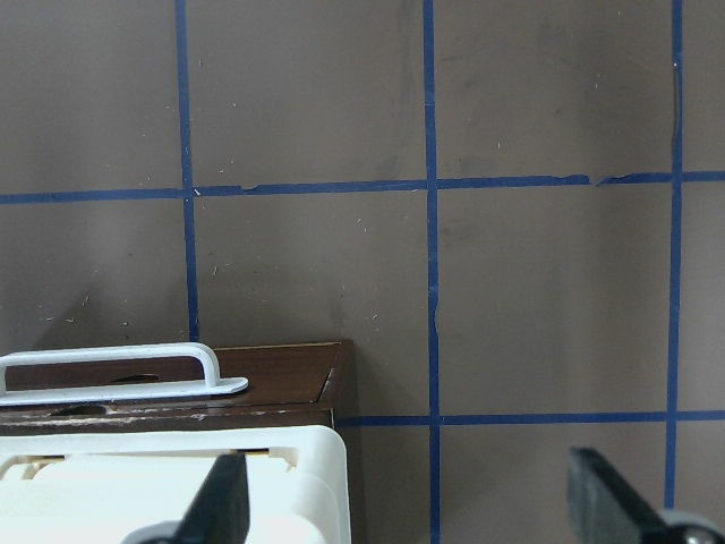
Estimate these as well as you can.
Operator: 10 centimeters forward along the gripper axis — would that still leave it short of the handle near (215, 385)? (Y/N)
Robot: Y
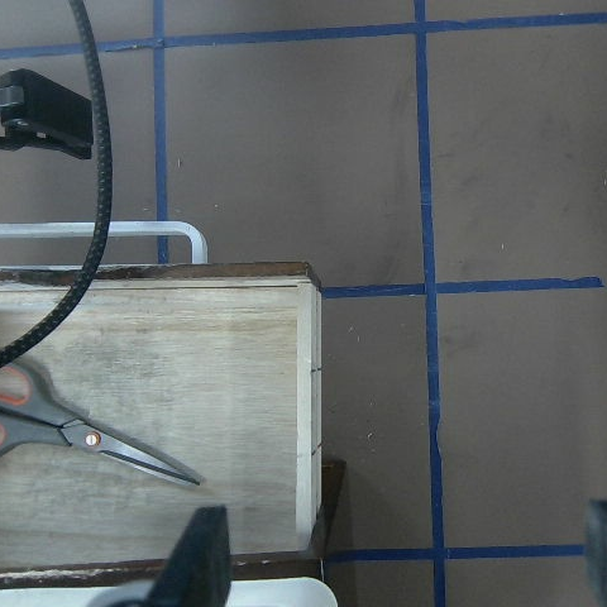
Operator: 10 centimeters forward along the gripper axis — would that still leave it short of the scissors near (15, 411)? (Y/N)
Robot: Y
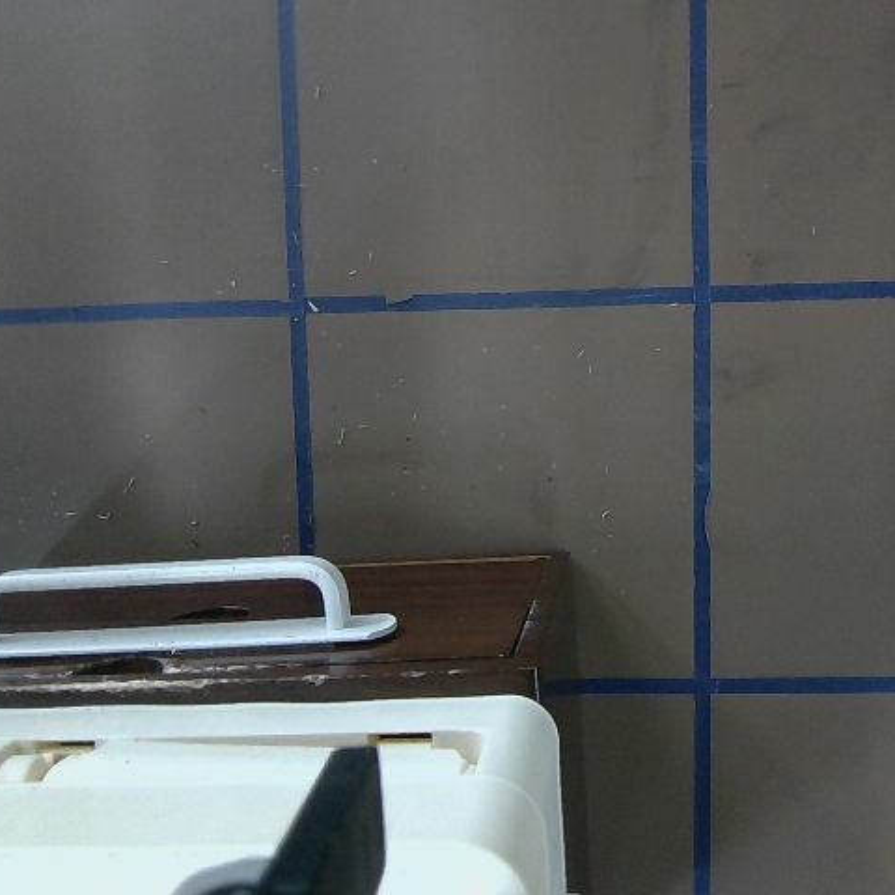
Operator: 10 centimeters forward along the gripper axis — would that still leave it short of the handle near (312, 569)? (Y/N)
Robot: Y
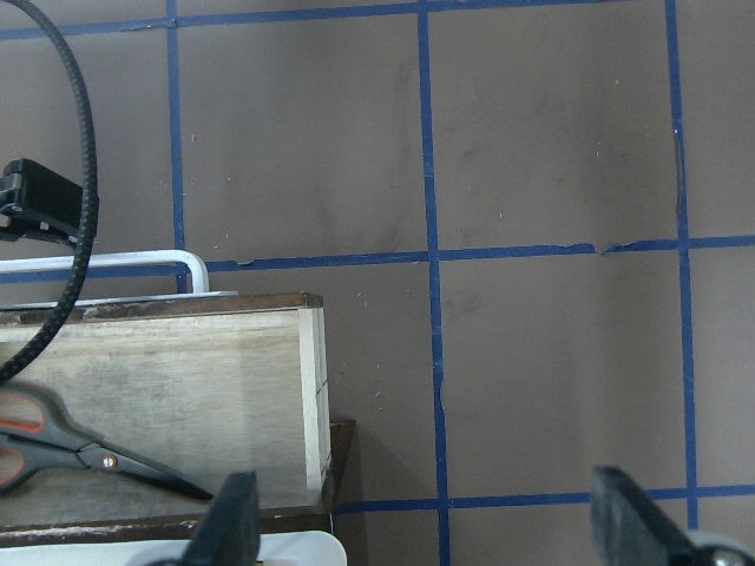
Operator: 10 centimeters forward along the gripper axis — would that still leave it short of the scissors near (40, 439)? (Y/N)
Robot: Y
